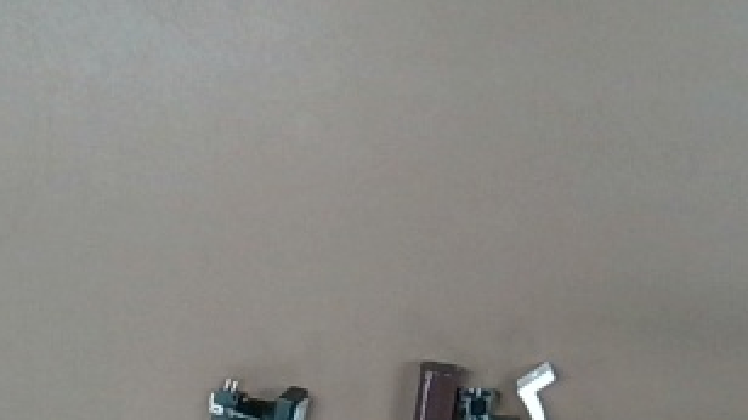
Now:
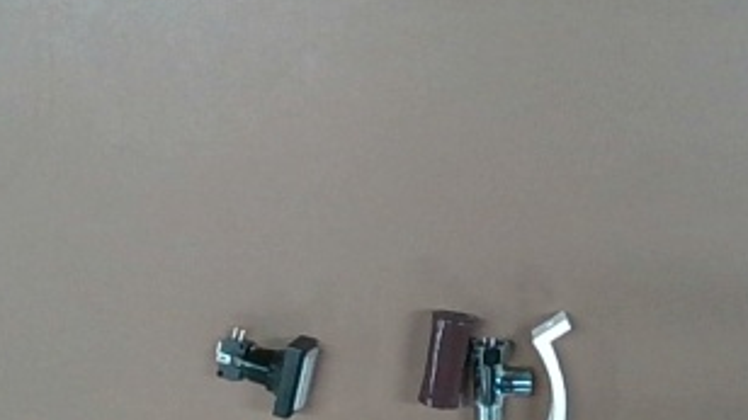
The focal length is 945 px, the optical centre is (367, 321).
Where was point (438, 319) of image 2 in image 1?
[426, 370]
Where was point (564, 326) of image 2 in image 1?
[548, 377]
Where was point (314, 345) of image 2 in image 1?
[305, 396]
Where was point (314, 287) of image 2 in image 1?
[305, 339]
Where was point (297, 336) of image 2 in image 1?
[288, 387]
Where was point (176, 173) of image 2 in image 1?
[170, 229]
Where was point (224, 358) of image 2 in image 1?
[217, 408]
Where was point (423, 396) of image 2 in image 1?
out of view
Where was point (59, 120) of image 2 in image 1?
[57, 178]
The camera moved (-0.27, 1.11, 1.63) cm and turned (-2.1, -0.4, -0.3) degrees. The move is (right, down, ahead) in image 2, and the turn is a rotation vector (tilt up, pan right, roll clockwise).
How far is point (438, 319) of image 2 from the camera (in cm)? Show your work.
In image 1: (426, 370)
Lens distortion: small
Corrected for the turn = (426, 370) rotated by (2.1, 0.4, 0.3) degrees = (432, 336)
Parallax in y = 336 - 319 = 17 px
Pixels from centre = 336 - 321 = 15 px
Depth = (focal length * move down - pixels from centre * move ahead) / parallax = (945 * 1.11 - 15 * 1.63) / 17 = (1048.95 - 24.45) / 17 = 1024.5 / 17 = 60.3 cm
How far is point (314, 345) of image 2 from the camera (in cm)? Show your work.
In image 1: (305, 396)
Lens distortion: small
Corrected for the turn = (305, 396) rotated by (2.1, 0.4, 0.3) degrees = (311, 361)
Parallax in y = 361 - 345 = 16 px
Pixels from centre = 361 - 321 = 40 px
Depth = (focal length * move down - pixels from centre * move ahead) / parallax = (945 * 1.11 - 40 * 1.63) / 16 = (1048.95 - 65.2) / 16 = 983.75 / 16 = 61.5 cm
